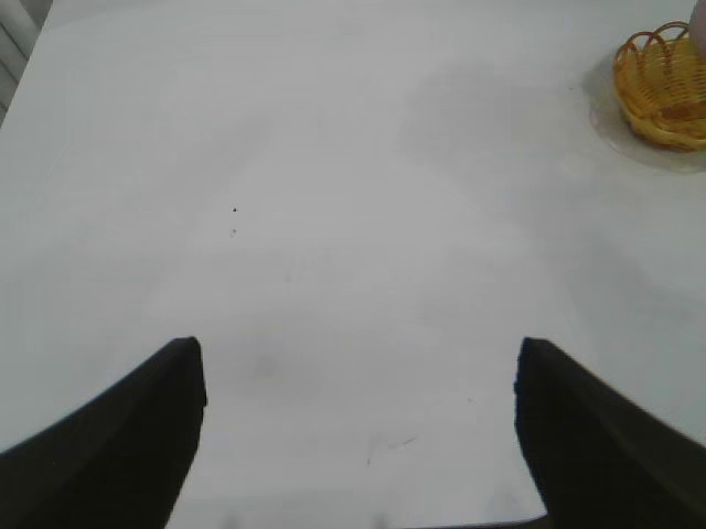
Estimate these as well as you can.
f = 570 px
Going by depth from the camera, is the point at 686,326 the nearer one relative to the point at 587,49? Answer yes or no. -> yes
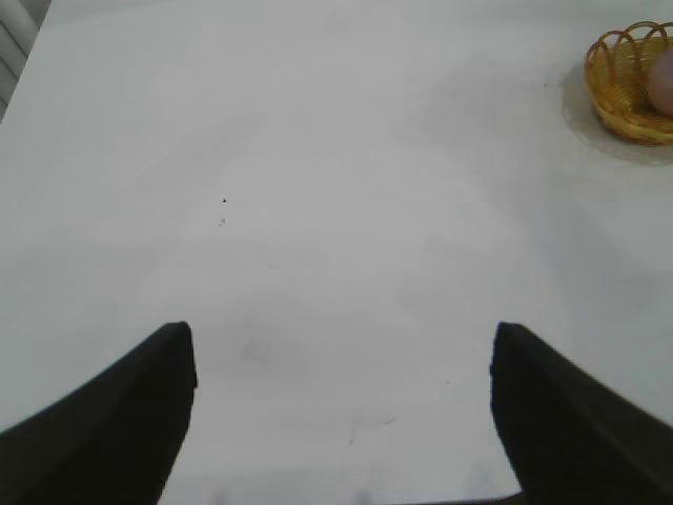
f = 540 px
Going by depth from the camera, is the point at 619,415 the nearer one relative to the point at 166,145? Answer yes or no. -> yes
